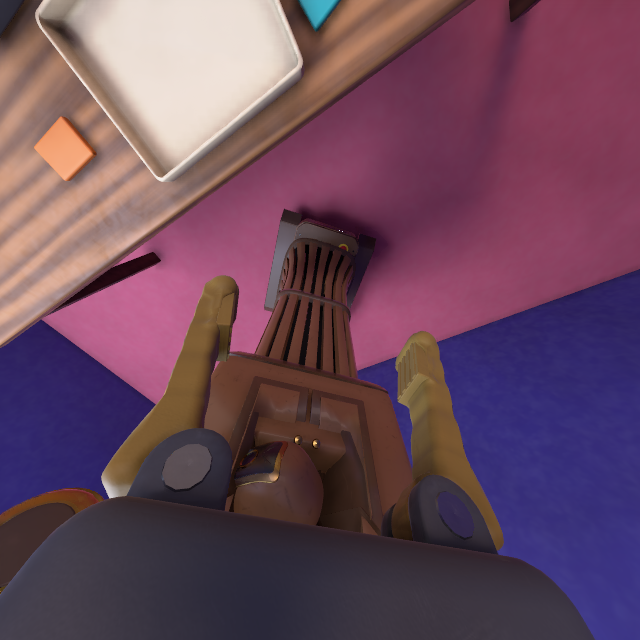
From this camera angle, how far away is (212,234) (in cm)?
119.3

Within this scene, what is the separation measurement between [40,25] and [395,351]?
1.661 meters

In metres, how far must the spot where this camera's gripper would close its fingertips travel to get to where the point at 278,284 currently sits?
0.992

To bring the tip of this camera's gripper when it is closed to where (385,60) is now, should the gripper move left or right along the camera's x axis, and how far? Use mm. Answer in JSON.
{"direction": "right", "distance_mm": 98}

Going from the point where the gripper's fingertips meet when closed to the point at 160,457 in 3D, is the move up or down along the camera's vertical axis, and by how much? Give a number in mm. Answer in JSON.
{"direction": "down", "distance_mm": 27}

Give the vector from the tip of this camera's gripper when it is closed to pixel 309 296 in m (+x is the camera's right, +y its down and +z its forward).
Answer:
(-0.036, -0.078, 0.588)

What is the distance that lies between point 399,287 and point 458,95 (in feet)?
2.688

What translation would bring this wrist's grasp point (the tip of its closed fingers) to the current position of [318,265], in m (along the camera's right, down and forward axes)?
(-0.009, -0.237, 0.830)

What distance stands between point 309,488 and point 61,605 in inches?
10.39

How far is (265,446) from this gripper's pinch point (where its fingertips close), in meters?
0.205

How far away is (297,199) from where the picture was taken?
1.094 meters

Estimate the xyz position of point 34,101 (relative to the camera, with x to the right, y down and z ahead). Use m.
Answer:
(-0.478, -0.366, 0.376)

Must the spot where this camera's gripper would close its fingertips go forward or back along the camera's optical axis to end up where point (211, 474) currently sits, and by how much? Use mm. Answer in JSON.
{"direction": "back", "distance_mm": 88}

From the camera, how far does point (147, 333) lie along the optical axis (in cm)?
154.8

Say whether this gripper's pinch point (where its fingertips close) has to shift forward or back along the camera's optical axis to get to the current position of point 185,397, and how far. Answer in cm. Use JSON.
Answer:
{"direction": "back", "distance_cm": 7.3}

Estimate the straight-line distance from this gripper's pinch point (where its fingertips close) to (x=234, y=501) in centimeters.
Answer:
23.4

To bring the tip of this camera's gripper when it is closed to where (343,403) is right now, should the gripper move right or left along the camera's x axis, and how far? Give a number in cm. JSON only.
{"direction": "right", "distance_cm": 3.6}

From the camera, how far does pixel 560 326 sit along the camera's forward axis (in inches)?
46.37

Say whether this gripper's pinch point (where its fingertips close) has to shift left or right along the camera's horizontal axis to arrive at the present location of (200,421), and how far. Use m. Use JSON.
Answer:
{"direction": "left", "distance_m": 0.035}

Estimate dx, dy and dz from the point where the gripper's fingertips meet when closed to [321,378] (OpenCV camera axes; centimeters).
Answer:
(0.0, 10.6, 28.0)
